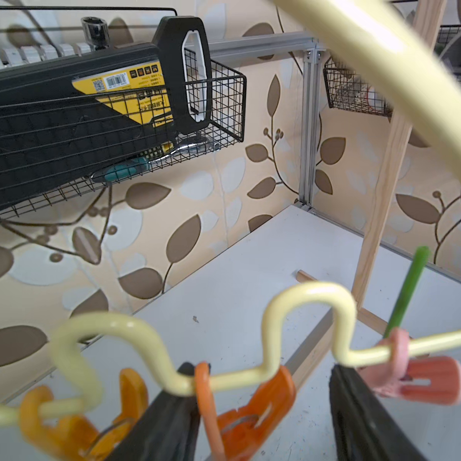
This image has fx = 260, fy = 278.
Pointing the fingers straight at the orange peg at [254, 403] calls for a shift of 0.005m to the left and 0.012m down.
